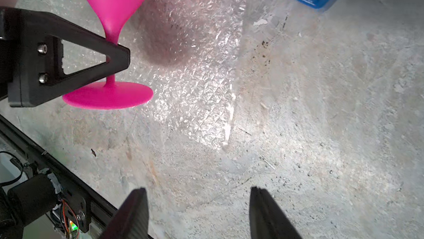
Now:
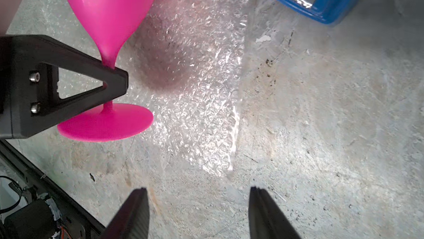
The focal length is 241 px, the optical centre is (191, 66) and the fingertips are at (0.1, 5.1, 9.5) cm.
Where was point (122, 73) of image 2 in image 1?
[124, 49]
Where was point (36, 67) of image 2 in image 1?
[44, 39]
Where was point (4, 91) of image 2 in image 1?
[14, 60]
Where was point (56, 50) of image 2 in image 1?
[62, 24]
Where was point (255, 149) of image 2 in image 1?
[249, 123]
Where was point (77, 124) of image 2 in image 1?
[82, 96]
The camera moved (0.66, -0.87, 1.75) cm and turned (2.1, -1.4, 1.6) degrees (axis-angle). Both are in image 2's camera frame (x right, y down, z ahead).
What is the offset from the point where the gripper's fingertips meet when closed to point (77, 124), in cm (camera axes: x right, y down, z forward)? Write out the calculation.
Same point in image 1: (82, 96)
Lens distortion: small
Without the rotation = (82, 96) rotated by (-2.1, 1.4, -1.6) degrees = (89, 108)
Parallax in y = 108 − 124 = -16 px
Pixels from centre = 108 − 66 = 42 px
Depth = (focal length × move down − pixels from centre × move ahead) / parallax = (241 × (-0.87) − 42 × 1.75) / (-16) = (-209.67 − 73.5) / (-16) = -283.17 / (-16) = 17.7 cm
Right of the camera ≈ -8.4 cm
Down from the camera ≈ 4.0 cm
From the fingertips = (right, down, depth) − fingertips = (-8.4, 4.0, 17.7) − (0.1, 5.1, 9.5) = (-8.5, -1.1, 8.2) cm
Would closing now pinch that exact spot? no
